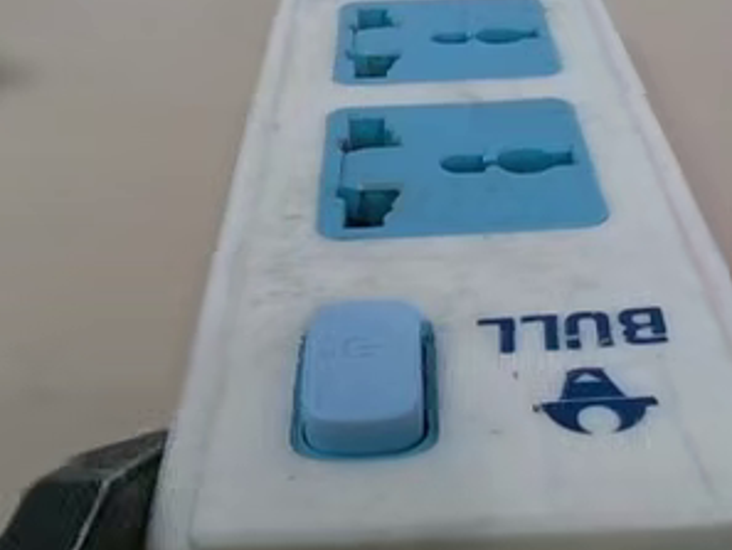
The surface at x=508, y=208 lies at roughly 10.9 cm from the camera.
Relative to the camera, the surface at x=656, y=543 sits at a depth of 7.2 cm.
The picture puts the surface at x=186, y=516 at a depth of 7.5 cm.
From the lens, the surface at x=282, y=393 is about 8.6 cm away.
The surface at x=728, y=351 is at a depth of 8.7 cm.
